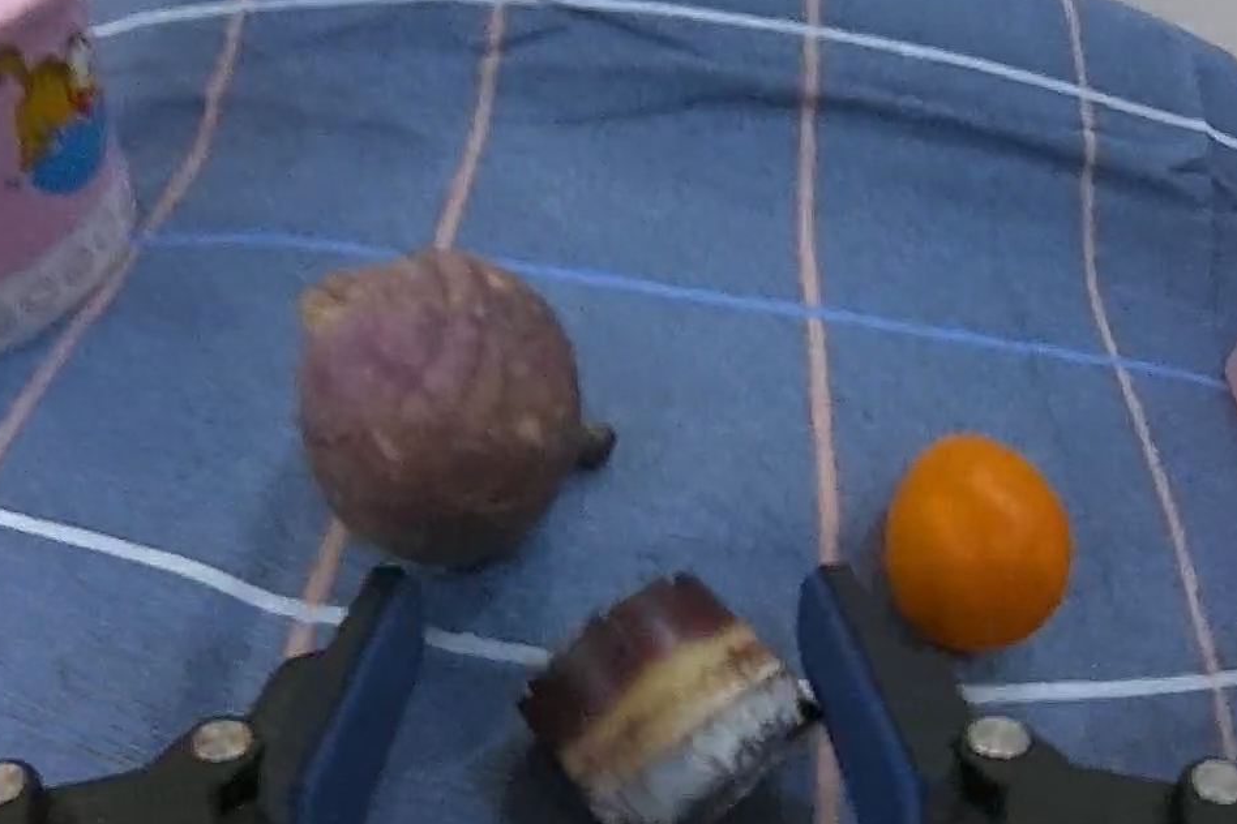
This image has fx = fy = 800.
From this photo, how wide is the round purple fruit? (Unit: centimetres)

~4.4 centimetres

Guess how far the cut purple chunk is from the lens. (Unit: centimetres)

~9.2 centimetres

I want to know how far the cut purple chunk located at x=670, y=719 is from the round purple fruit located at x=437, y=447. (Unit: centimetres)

~4.7 centimetres

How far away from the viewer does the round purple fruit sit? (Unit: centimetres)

~10.7 centimetres

